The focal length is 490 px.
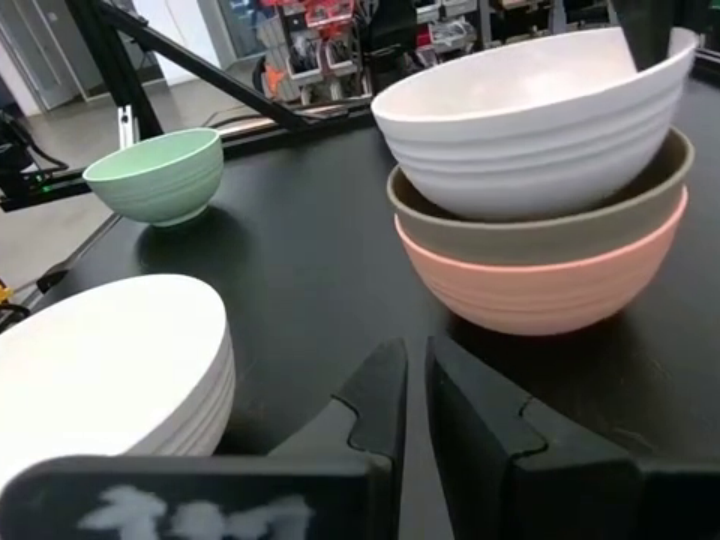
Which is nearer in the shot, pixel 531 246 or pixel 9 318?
pixel 531 246

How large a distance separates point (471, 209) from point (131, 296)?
202 mm

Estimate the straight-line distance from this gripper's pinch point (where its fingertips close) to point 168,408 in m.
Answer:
0.13

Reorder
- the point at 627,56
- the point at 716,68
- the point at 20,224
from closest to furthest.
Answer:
the point at 627,56
the point at 716,68
the point at 20,224

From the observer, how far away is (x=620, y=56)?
10.24 inches

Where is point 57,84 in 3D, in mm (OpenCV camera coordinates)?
(-3194, -1959, 5160)

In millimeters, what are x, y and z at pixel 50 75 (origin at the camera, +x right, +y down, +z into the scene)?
(-3233, -2029, 5096)

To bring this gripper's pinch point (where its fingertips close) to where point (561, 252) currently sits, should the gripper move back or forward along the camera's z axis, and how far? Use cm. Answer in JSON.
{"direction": "forward", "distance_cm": 9.9}

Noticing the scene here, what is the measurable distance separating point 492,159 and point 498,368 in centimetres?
12.3

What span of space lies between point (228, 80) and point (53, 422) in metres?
0.55

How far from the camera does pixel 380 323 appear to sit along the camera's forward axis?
0.33m

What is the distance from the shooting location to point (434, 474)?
224 millimetres

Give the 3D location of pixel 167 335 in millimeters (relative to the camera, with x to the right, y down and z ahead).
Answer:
(-113, 38, 288)

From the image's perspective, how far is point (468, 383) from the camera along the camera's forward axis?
0.259 ft

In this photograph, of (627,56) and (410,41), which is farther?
(410,41)

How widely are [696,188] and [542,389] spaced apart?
0.23 meters

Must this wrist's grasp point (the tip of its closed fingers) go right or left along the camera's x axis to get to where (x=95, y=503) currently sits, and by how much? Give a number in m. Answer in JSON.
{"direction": "left", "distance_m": 0.032}

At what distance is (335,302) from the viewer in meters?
0.36

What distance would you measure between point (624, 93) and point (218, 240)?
0.40 metres

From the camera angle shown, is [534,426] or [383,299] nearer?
[534,426]

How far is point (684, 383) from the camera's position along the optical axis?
0.760 feet

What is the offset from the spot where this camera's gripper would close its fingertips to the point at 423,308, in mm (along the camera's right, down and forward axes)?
(31, 6, 218)

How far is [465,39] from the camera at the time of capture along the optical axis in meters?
2.26

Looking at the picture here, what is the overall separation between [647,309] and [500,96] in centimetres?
15.7

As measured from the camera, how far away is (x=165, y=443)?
7.72 inches

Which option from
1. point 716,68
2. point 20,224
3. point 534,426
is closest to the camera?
point 534,426

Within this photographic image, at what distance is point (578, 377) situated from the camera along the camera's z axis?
0.822 ft
